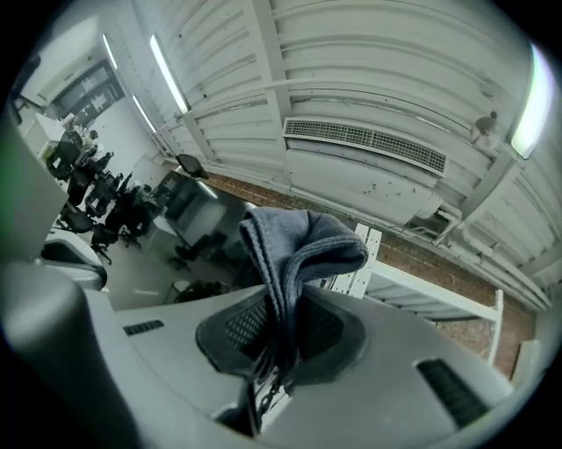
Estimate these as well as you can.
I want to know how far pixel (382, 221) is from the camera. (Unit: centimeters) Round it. 106 centimeters
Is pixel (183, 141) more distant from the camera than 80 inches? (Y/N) Y
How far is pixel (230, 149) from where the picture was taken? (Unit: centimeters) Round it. 209 centimeters
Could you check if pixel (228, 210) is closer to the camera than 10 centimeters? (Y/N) N
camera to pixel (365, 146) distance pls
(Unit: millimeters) 750 millimeters
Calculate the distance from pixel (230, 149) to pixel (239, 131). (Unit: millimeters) 537 millimeters
